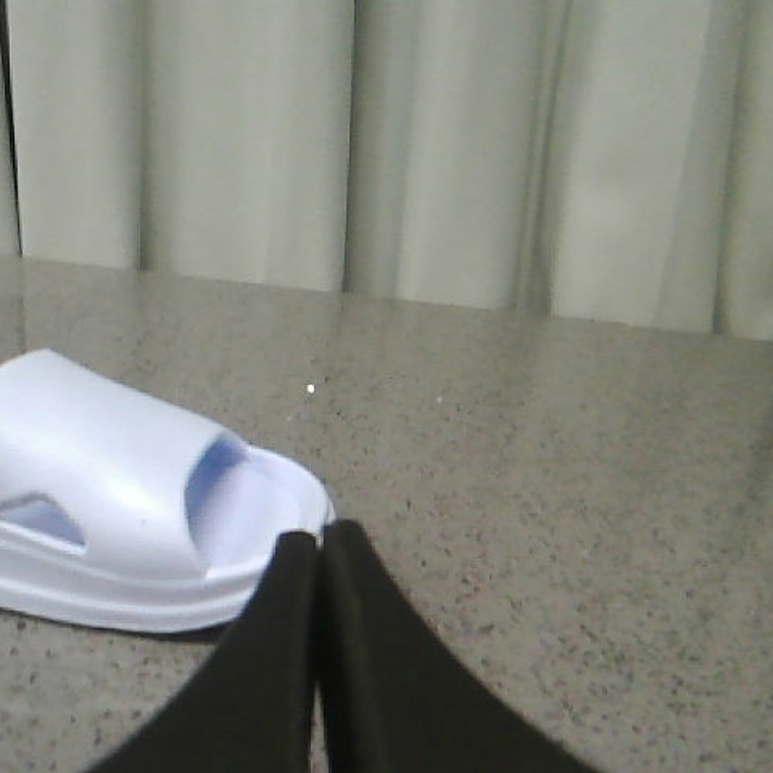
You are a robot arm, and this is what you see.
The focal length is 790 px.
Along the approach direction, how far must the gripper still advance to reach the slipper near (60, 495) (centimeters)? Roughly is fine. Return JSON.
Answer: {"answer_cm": 12}
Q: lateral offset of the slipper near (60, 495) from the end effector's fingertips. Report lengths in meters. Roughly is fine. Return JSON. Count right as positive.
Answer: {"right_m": -0.08}
